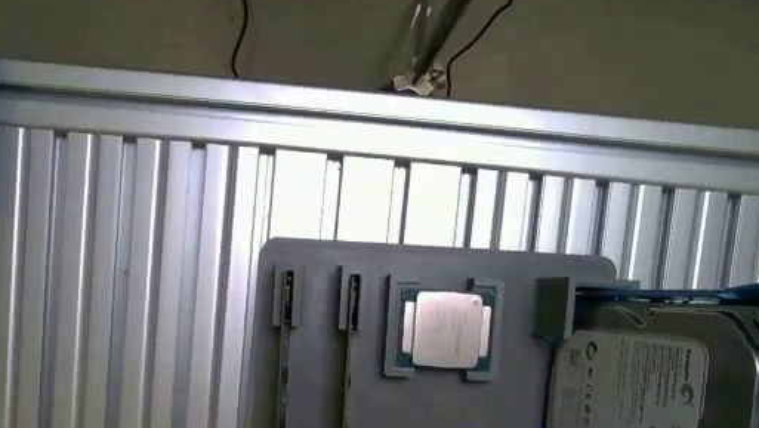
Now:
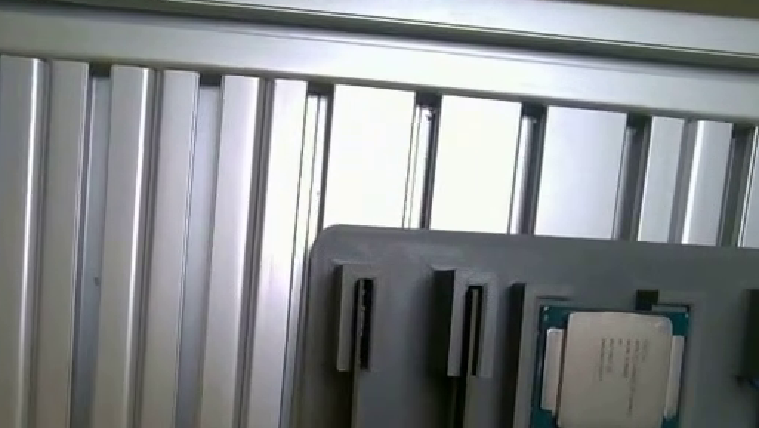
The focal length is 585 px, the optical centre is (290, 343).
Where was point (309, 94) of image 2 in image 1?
[261, 154]
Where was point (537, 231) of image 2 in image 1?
[405, 241]
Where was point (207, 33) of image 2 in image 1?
[196, 118]
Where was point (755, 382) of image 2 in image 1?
[544, 337]
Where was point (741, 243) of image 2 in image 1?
[537, 249]
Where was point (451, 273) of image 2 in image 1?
[341, 267]
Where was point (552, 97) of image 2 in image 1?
[412, 157]
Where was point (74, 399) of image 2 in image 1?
[112, 347]
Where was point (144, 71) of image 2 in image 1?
[157, 142]
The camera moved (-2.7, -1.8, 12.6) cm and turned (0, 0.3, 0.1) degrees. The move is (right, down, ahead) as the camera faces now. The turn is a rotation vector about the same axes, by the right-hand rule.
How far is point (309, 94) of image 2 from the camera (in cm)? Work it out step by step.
In image 1: (261, 154)
Lens distortion: small
With the camera's turn undone = (261, 154) rotated by (0, -0.3, -0.1) degrees = (258, 154)
Shift in y = 154 - 94 = 60 px
Pixels from centre = 154 - 343 = -189 px
Depth = (focal length * move down - pixels from centre * move ahead) / shift = (585 * (-1.8) - (-189) * 12.6) / 60 = (-1053 - (-2381.4)) / 60 = 1328.4 / 60 = 22.1 cm
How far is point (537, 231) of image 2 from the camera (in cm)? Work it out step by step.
In image 1: (405, 241)
Lens distortion: small
With the camera's turn undone = (405, 241) rotated by (0, -0.3, -0.1) degrees = (402, 241)
Shift in x = 402 - 537 = -135 px
Pixels from centre = 402 - 290 = 112 px
Depth = (focal length * move right - pixels from centre * move ahead) / shift = (585 * (-2.7) - 112 * 12.6) / (-135) = (-1579.5 - 1411.2) / (-135) = -2990.7 / (-135) = 22.2 cm
